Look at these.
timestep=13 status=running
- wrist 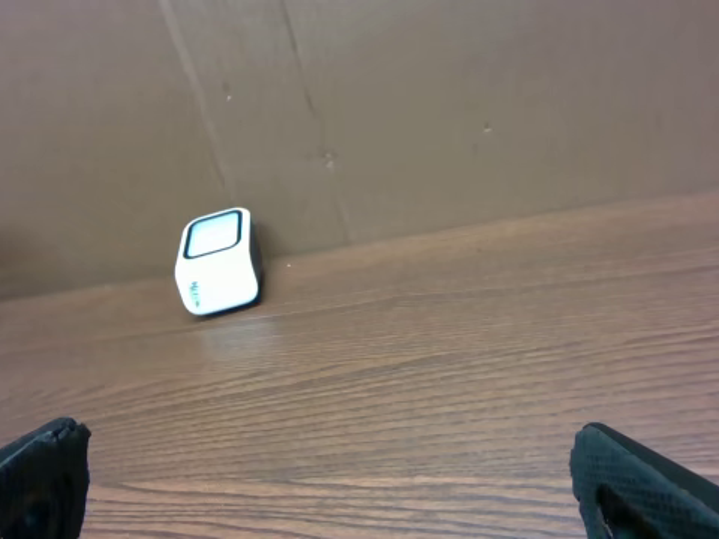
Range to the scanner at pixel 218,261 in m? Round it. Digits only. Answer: 0.54
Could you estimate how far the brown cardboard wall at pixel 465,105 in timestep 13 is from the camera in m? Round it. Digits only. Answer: 0.54
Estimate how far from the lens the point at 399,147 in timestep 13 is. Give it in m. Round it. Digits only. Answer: 0.58
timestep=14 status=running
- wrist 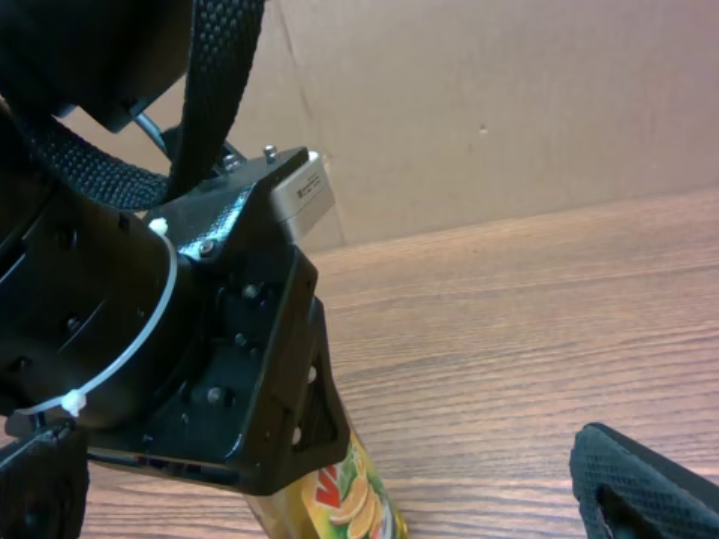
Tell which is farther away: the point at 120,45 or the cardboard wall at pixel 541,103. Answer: cardboard wall at pixel 541,103
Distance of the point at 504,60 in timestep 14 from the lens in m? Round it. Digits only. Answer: 0.52
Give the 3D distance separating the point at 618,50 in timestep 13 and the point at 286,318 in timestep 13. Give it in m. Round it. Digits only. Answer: 0.43
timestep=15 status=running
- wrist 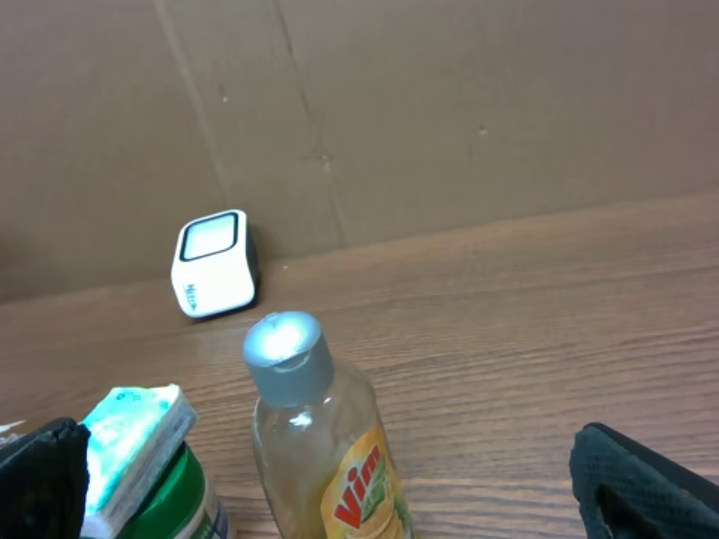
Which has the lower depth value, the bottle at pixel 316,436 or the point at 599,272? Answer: bottle at pixel 316,436
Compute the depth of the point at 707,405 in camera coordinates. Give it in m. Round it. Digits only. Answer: 0.30
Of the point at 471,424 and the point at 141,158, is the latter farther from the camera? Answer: Yes.
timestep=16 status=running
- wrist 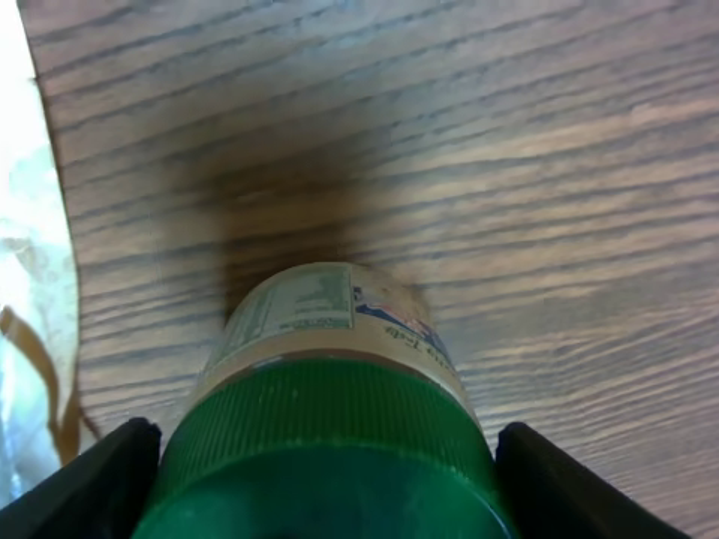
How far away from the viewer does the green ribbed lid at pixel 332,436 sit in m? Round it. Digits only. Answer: 0.07
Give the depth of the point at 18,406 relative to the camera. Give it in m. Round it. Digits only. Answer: 0.13
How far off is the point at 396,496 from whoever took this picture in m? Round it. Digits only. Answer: 0.07
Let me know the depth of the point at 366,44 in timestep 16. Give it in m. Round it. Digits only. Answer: 0.13
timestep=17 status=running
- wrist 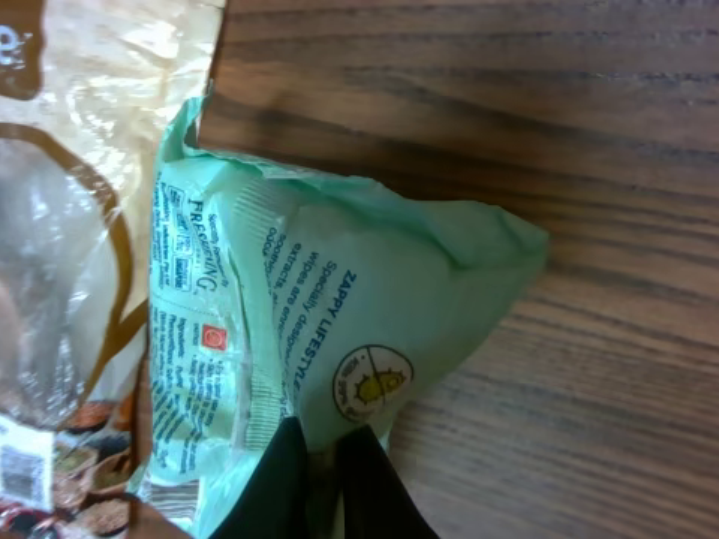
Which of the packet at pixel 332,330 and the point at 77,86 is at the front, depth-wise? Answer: packet at pixel 332,330
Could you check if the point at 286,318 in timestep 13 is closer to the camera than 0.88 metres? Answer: Yes.
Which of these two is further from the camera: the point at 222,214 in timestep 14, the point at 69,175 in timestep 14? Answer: point at 222,214 in timestep 14
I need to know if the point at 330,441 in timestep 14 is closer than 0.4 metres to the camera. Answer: Yes.
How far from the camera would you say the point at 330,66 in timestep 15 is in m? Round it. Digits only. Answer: 0.55
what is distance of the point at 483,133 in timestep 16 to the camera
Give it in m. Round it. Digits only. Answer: 0.14
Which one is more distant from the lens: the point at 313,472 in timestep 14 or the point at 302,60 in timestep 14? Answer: point at 302,60 in timestep 14
